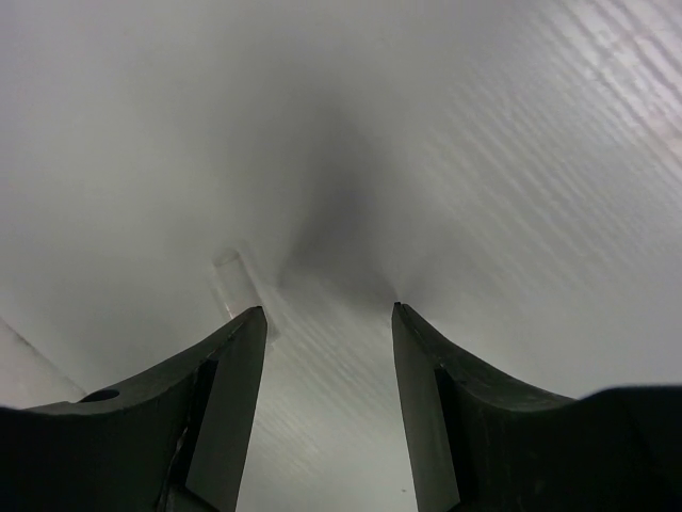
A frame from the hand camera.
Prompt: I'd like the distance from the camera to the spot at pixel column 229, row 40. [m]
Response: 0.132 m

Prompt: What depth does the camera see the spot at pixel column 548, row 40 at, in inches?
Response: 4.4 in

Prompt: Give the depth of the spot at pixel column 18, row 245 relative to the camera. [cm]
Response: 18.6 cm

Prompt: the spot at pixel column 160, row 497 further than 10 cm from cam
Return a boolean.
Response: False

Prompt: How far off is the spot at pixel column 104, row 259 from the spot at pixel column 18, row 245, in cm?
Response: 4.6 cm

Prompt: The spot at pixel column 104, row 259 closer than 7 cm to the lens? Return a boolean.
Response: False

